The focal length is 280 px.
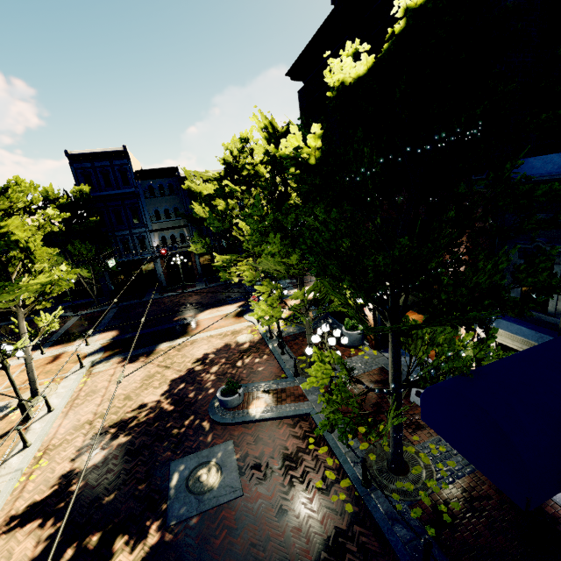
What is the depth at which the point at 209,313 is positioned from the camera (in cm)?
2173

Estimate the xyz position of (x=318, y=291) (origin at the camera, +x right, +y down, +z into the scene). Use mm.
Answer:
(1534, 441, 11281)

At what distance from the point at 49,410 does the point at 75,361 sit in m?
5.14

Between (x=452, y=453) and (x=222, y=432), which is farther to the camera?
(x=222, y=432)

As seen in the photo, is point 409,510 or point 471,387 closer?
point 471,387

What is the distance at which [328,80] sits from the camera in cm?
480

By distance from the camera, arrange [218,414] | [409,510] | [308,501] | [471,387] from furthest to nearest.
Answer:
[218,414] > [308,501] > [409,510] > [471,387]

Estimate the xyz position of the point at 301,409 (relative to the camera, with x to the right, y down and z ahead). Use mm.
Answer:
(769, 4829, 10477)

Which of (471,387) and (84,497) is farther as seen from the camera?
(84,497)

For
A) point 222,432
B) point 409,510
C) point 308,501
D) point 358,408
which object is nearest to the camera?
point 358,408

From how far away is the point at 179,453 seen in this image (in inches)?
374

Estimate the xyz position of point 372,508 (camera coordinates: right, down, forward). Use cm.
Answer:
(227, 566, 695)

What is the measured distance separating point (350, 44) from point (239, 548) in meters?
11.3

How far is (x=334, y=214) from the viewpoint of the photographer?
4.67 m

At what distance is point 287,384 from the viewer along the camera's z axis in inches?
473

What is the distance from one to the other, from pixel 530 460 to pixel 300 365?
976cm

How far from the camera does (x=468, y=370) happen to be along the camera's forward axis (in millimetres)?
5082

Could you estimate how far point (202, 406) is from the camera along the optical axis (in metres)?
11.6

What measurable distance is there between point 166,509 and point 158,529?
490 millimetres

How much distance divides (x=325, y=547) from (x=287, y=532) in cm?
94

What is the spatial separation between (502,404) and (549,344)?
2.42m

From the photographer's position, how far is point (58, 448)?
1045 cm

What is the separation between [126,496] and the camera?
8.27m
